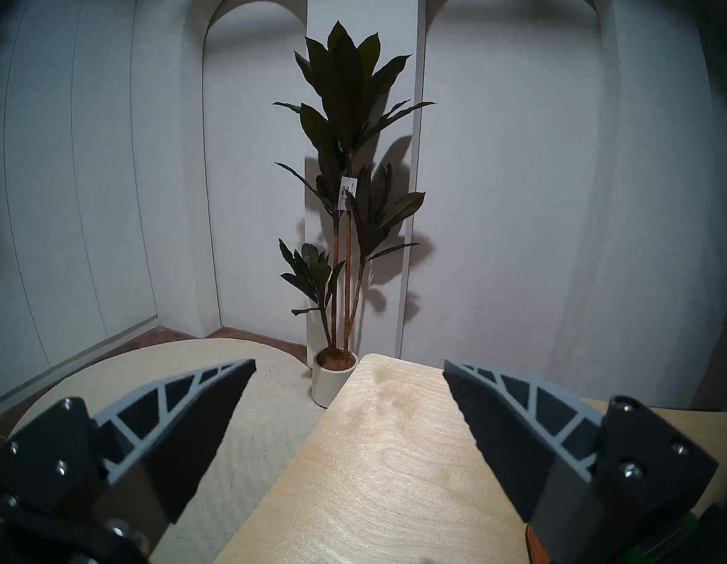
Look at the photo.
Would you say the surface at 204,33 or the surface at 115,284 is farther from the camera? The surface at 115,284.
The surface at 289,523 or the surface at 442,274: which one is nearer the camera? The surface at 289,523.
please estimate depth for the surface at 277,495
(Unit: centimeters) 27 centimeters.
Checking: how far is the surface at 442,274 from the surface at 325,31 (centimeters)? 126 centimeters.
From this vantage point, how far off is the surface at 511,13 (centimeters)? 109 centimeters.
